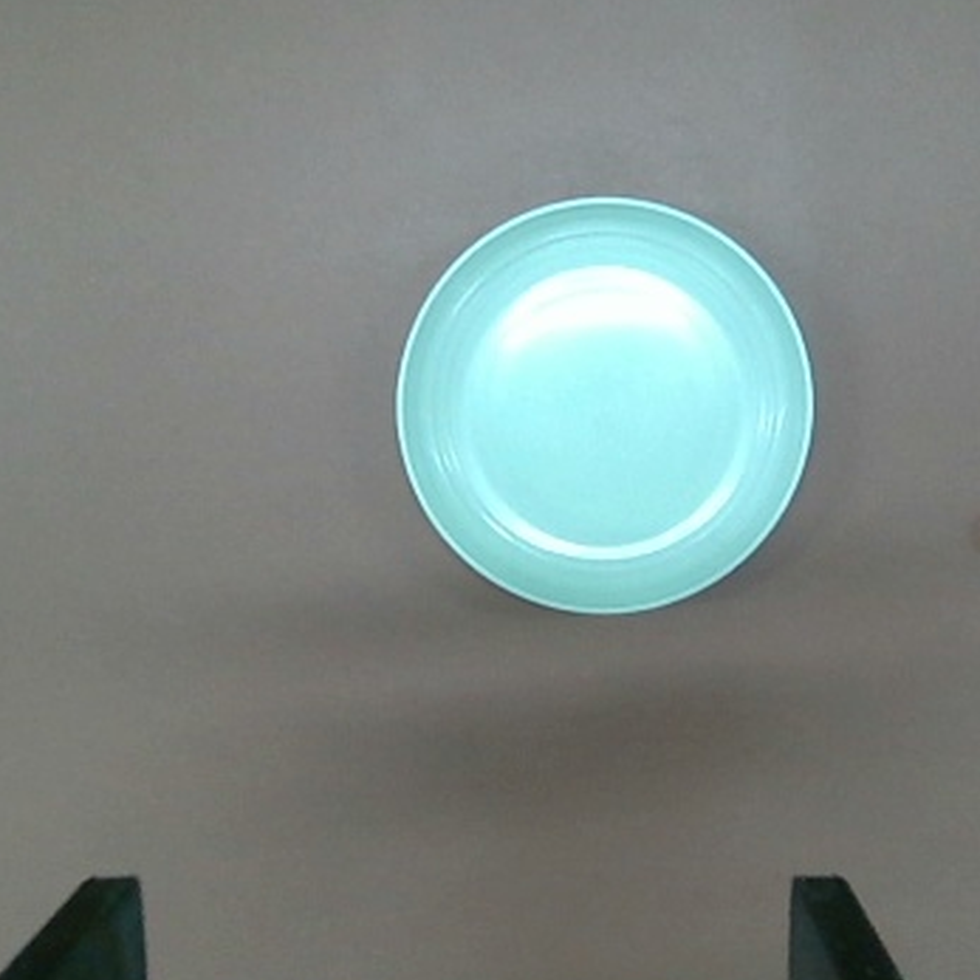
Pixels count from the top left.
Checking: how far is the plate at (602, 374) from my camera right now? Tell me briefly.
That's 53.8cm.

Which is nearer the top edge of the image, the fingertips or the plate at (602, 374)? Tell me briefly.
The plate at (602, 374) is closer to the top edge than the fingertips.

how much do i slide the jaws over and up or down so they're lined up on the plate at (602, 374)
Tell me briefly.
4.1cm right and 8.4cm up should do it.

